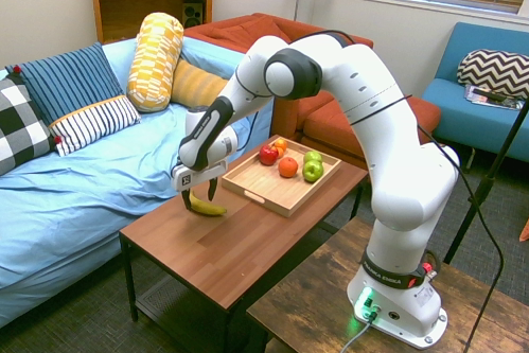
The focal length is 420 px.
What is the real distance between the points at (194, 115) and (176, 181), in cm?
21.6
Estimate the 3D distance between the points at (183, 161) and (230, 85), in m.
0.256
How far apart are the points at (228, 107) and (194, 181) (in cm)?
37.7
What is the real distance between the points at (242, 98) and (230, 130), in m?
0.199
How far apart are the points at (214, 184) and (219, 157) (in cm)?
24.3
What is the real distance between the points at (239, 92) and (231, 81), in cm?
4.0
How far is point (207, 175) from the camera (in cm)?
134.6
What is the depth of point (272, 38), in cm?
92.1
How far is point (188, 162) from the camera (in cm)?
114.0
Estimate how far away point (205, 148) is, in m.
1.094
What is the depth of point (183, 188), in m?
1.311
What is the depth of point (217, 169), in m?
1.362
